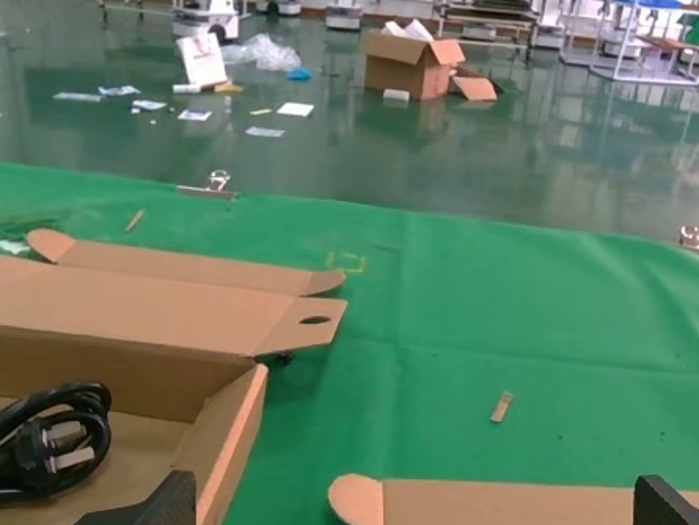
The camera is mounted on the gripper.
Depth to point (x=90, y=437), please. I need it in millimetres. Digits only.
363

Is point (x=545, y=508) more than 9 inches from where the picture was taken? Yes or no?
yes

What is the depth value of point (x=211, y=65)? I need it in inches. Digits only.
156.0

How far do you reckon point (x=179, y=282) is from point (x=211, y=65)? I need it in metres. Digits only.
3.710

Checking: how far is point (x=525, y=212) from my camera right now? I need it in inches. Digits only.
108.1

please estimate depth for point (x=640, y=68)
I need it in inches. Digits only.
201.2

